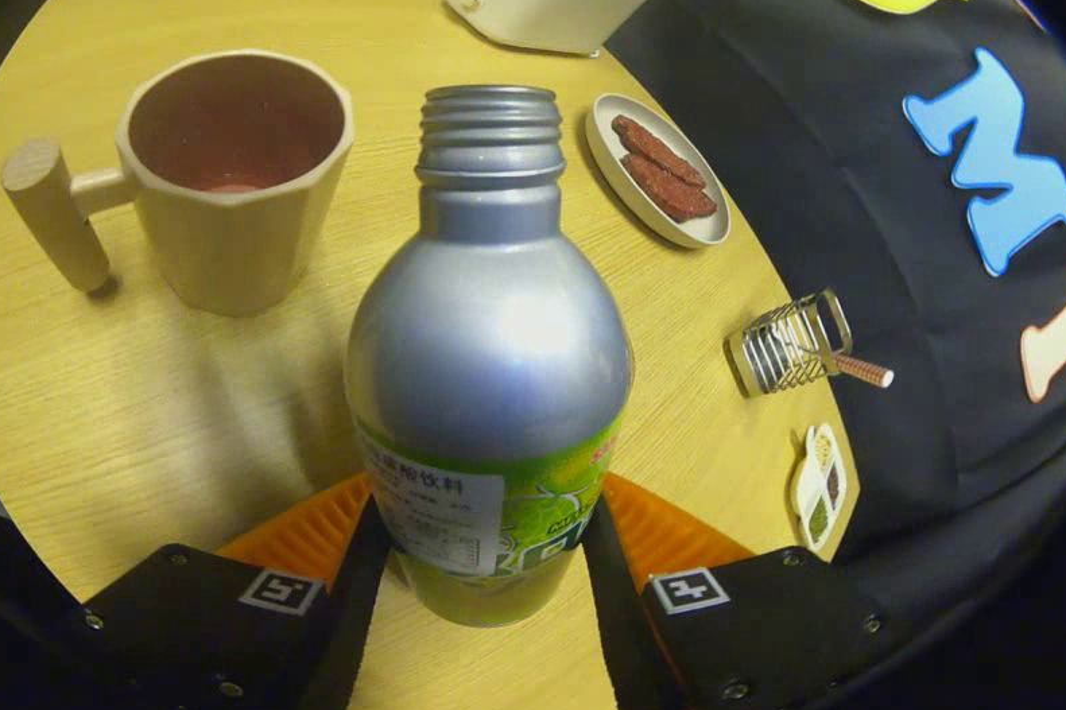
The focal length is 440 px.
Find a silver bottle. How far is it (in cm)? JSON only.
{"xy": [489, 355], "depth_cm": 7.5}
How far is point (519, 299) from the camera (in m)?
0.08
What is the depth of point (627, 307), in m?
0.32
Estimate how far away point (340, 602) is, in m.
0.07
